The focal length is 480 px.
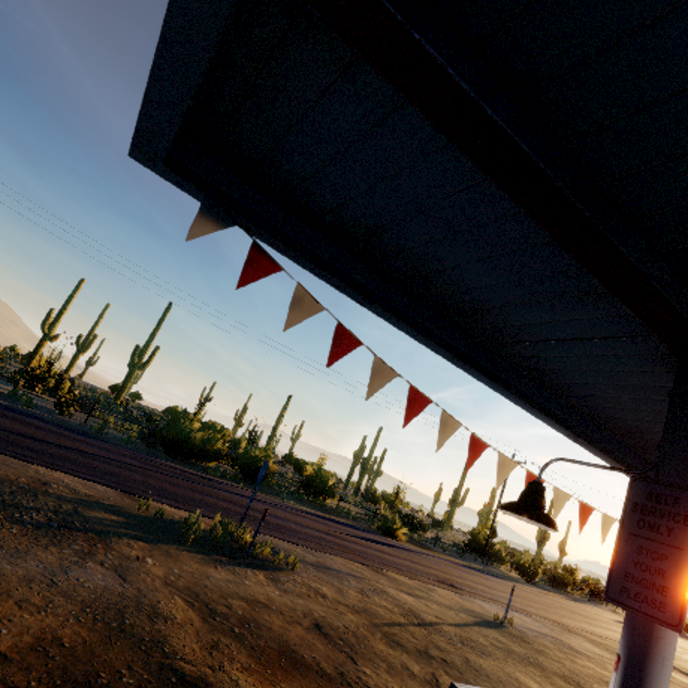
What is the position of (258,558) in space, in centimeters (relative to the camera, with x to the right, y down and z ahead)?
(-170, 437, 1001)

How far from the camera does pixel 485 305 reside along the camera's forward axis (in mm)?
4308

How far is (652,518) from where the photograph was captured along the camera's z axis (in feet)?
9.49

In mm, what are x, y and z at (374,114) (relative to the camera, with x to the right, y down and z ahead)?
(186, -1305, 2682)

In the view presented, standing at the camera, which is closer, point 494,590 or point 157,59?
point 157,59

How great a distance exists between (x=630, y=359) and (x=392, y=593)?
9692 millimetres

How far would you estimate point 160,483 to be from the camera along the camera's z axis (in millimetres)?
13815

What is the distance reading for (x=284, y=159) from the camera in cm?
348

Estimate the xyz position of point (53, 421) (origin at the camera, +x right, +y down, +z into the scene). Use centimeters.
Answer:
(-1073, 282, 1869)

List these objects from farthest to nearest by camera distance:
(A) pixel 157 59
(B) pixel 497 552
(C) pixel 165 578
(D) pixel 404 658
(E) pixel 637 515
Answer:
(B) pixel 497 552, (D) pixel 404 658, (C) pixel 165 578, (E) pixel 637 515, (A) pixel 157 59

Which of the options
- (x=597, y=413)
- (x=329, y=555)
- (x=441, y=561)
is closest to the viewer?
(x=597, y=413)

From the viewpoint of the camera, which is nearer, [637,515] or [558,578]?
[637,515]

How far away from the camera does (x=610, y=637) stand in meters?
19.5

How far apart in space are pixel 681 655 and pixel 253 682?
28.8 metres

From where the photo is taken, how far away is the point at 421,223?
3505 millimetres

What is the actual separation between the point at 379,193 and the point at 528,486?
2.61 metres

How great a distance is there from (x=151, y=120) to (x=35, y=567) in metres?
5.45

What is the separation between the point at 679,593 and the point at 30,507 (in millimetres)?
8536

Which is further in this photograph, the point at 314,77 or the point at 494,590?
the point at 494,590

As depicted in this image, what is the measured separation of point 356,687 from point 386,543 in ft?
52.8

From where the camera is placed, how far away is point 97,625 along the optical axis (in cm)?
526

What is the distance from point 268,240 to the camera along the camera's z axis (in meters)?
4.19

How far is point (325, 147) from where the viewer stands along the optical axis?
10.3 ft
